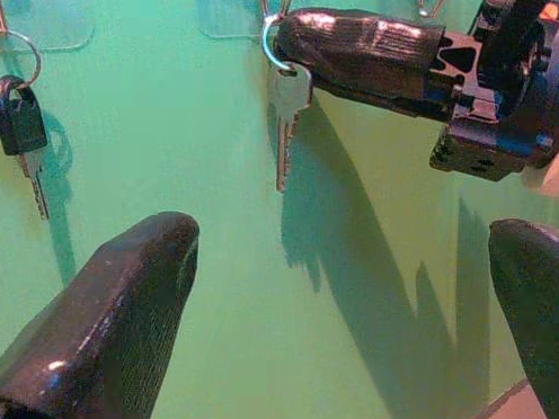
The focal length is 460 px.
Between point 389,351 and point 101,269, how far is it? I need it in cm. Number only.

22.8

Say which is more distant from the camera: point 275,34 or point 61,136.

point 275,34

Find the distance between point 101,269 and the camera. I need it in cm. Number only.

7.3

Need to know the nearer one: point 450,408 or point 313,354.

point 313,354

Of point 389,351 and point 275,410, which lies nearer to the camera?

point 275,410

